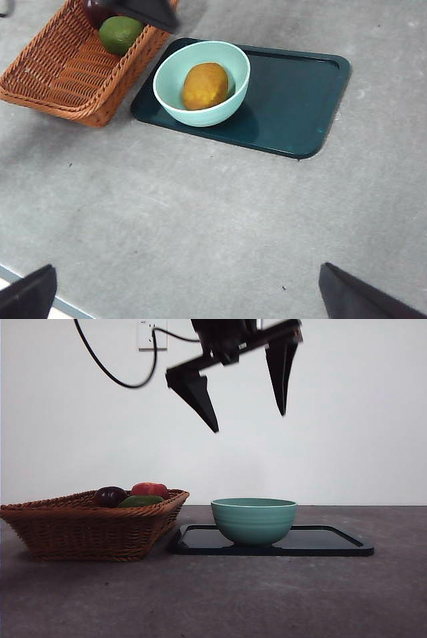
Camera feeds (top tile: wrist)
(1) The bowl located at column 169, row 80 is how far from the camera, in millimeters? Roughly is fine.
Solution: about 472 millimetres
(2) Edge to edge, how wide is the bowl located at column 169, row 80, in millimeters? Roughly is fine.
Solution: about 119 millimetres
